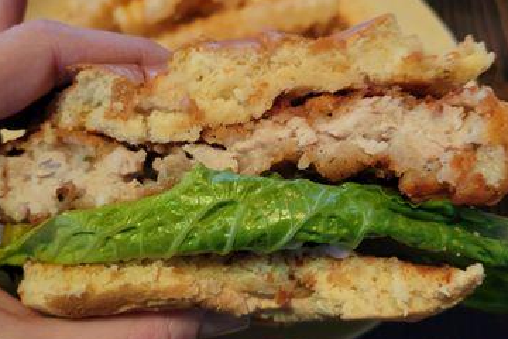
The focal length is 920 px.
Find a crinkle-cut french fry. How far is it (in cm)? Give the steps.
Position in the image: (258, 19)
Edges: (155, 38), (337, 4)
Apparent size = √((337 - 155)² + (38 - 4)²) = 185 px
Real size ≈ 7.1 cm
Depth = focal length · real size / apparent size = 920 · 7.1 / 185 = 35.3 cm
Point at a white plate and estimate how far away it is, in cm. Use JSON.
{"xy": [51, 4], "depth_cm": 37.9}
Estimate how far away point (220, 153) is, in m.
0.253
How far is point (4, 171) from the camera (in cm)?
25.9
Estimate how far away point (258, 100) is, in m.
0.250
